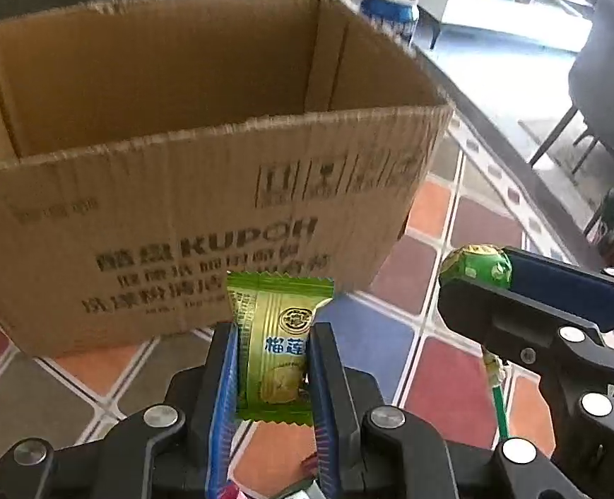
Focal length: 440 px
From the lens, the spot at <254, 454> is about 8.6 in away.
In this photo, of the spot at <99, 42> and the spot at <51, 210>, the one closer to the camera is the spot at <51, 210>.
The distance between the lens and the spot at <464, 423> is 9.7 in.
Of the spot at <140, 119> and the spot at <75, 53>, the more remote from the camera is the spot at <140, 119>.
